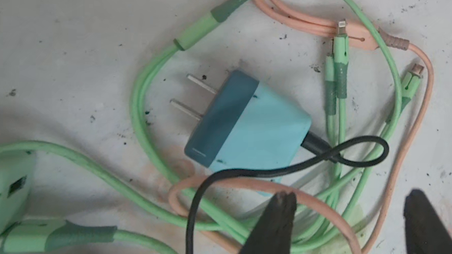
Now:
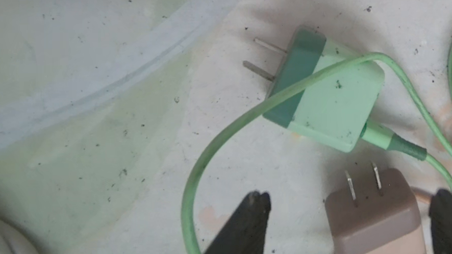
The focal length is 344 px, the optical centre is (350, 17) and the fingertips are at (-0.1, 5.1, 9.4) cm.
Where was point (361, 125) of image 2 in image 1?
out of view
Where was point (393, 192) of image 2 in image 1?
out of view
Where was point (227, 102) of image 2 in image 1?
out of view
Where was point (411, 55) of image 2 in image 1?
[87, 125]
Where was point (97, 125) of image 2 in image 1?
out of view
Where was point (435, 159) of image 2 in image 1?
[132, 233]
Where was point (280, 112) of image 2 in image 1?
out of view
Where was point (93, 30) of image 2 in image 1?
out of view
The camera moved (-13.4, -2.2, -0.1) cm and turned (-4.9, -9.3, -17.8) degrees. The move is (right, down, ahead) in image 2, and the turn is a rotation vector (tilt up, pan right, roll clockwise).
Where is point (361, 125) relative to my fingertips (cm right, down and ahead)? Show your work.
In image 1: out of view, so can't triangulate
Estimated depth ≈ 15.5 cm
Right of the camera ≈ 0.5 cm
Down from the camera ≈ 4.6 cm
Offset = (right, down, depth) - fingertips = (0.5, 4.6, 15.5) - (-0.1, 5.1, 9.4) = (0.6, -0.5, 6.1) cm
Would closing now pinch that exact spot? no
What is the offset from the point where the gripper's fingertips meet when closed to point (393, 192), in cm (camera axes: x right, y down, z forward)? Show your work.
In image 1: out of view, so can't triangulate
Estimated depth ≈ 16.2 cm
Right of the camera ≈ 2.1 cm
Down from the camera ≈ 7.7 cm
Offset = (right, down, depth) - fingertips = (2.1, 7.7, 16.2) - (-0.1, 5.1, 9.4) = (2.2, 2.6, 6.8) cm
Would closing now pinch that exact spot? no
